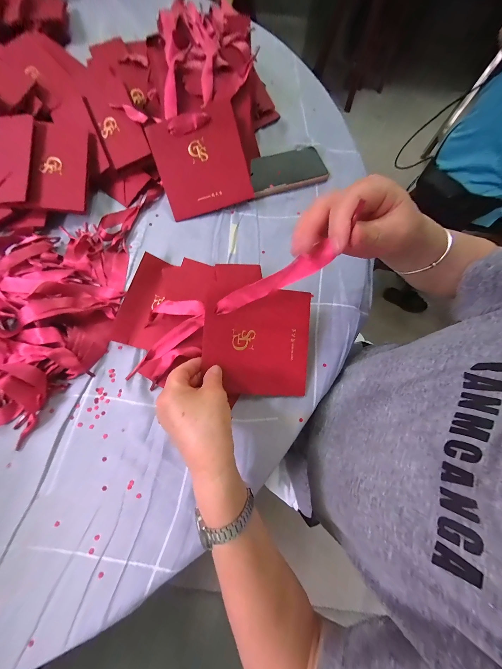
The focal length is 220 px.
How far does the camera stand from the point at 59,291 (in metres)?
0.29

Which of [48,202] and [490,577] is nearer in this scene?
[490,577]

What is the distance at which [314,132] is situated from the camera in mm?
433

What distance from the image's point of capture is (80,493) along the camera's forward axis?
26.0 centimetres

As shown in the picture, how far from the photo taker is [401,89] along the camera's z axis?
66.15 inches

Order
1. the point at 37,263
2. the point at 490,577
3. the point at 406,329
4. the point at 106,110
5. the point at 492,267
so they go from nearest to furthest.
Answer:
the point at 490,577
the point at 492,267
the point at 37,263
the point at 106,110
the point at 406,329

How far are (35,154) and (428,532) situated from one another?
66.4 cm

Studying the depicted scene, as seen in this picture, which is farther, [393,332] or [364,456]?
[393,332]

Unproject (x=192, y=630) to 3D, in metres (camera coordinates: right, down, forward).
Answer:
(-0.108, 0.547, 0.397)

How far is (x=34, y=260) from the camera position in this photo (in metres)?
0.31

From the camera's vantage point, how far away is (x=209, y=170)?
1.162 ft

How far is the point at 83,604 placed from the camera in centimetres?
22.8

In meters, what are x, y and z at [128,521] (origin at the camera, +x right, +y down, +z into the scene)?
(-0.144, 0.219, 0.252)

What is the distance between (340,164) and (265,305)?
14.82 inches

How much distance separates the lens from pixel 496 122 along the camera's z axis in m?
0.61

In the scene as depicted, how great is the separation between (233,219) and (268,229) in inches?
2.50

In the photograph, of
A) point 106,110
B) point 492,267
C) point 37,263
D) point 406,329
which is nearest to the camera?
point 492,267

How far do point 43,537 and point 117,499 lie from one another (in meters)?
0.09

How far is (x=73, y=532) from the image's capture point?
0.25m

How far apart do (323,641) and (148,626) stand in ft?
1.28

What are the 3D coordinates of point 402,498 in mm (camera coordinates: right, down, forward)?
(126, 137, 179)

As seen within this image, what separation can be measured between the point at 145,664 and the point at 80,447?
14.03 inches

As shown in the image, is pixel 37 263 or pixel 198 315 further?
pixel 37 263
